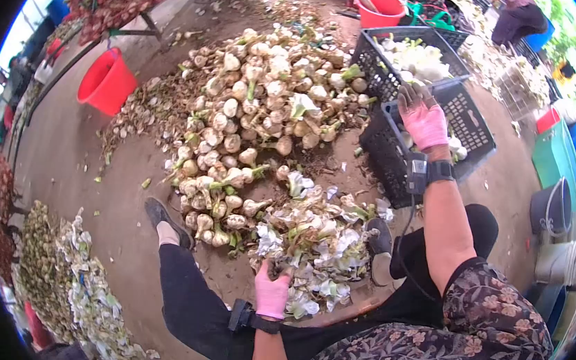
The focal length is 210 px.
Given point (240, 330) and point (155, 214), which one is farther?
point (155, 214)

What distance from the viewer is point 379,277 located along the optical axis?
1.827 ft

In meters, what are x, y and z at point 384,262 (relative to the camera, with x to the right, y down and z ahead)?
(0.290, 0.256, 0.565)

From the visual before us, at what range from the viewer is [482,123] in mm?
512

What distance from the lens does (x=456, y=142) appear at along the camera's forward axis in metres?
0.632

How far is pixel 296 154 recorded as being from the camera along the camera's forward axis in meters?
0.708

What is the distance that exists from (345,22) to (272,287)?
3.955ft

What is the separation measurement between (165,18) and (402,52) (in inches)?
58.07

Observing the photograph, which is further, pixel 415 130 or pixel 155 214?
pixel 155 214

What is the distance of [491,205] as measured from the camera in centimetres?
66.3

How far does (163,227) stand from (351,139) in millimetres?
711

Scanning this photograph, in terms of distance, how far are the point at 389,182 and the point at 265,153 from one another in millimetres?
433

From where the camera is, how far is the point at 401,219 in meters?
0.669

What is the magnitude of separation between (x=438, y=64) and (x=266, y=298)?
979mm

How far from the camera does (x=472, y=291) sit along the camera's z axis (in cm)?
15.3

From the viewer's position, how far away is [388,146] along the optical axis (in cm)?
57.4

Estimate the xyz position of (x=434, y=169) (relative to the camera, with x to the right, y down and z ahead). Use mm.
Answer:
(246, -16, 296)

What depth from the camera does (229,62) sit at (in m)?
0.591

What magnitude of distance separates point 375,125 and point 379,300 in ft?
1.677

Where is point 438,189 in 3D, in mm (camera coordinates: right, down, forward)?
(247, 17, 287)
